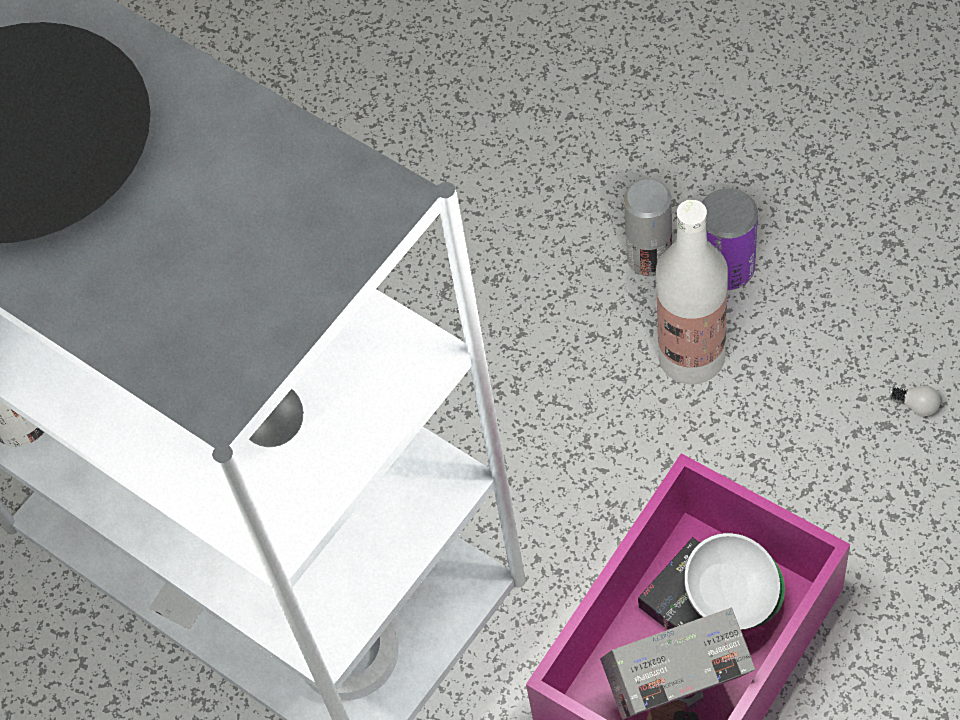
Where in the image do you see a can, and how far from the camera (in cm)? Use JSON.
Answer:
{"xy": [647, 224], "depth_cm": 233.7}

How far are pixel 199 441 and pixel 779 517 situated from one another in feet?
2.682

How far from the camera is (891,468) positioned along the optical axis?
7.530ft

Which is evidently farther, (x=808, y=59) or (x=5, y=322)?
(x=808, y=59)

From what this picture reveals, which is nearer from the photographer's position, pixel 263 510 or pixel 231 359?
pixel 231 359

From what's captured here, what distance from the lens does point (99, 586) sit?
2292 millimetres

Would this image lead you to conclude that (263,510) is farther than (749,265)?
No

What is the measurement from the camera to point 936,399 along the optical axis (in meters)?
2.299

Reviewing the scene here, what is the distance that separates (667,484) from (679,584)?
11.7 centimetres

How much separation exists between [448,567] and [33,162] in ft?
2.615

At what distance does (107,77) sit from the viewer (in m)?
1.665

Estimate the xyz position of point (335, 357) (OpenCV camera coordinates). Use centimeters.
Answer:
(-12.6, -0.2, 182.6)

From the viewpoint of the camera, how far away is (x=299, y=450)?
70.27 inches

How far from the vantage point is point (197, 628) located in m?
2.258

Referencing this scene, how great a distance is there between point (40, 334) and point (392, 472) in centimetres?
55.1

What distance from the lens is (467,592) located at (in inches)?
88.58

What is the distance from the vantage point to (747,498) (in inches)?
85.12

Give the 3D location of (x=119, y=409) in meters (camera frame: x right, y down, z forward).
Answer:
(-0.314, 0.043, 1.820)
